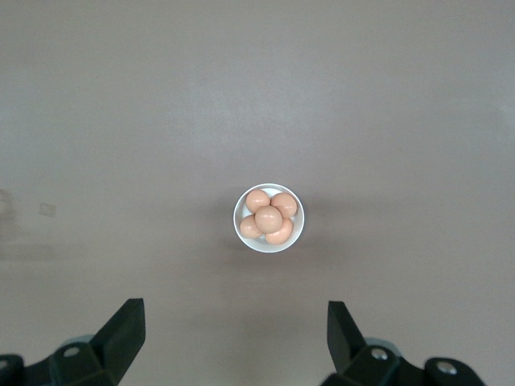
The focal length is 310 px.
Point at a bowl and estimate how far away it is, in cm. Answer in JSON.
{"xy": [258, 244], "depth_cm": 54.1}
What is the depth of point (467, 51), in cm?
53.5
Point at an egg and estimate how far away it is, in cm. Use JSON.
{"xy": [269, 219], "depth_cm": 51.5}
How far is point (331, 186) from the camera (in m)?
0.569
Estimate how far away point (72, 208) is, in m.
0.577
